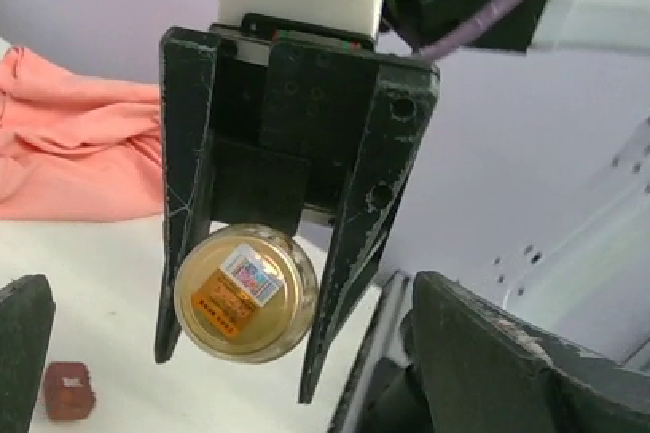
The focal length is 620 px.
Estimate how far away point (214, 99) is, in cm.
22.8
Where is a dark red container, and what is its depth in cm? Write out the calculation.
Position in the image: (66, 390)
Edge pixels: (69, 362), (69, 421)
Span in the image = 421 − 362 = 59 px
True span ≈ 3.9 cm
Distance = focal length × true span ÷ span in the image = 620 × 3.9 ÷ 59 = 41.0 cm
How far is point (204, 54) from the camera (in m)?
0.215
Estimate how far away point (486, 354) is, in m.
0.104
